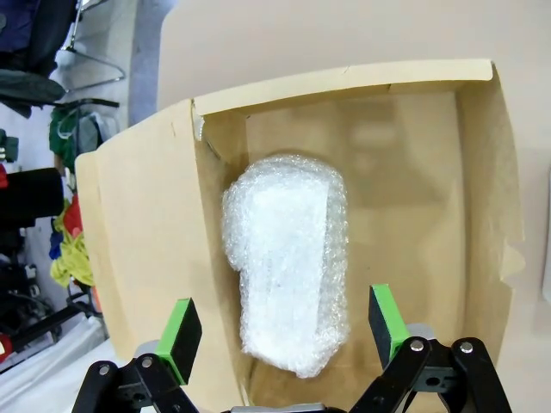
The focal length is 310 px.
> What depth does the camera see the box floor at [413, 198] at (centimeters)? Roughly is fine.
23
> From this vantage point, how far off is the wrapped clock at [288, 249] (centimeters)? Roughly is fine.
18
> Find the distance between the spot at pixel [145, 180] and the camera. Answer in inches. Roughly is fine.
8
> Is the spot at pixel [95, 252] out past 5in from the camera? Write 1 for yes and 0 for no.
1
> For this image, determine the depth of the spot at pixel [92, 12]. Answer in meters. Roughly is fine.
1.32
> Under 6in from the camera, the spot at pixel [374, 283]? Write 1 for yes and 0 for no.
0
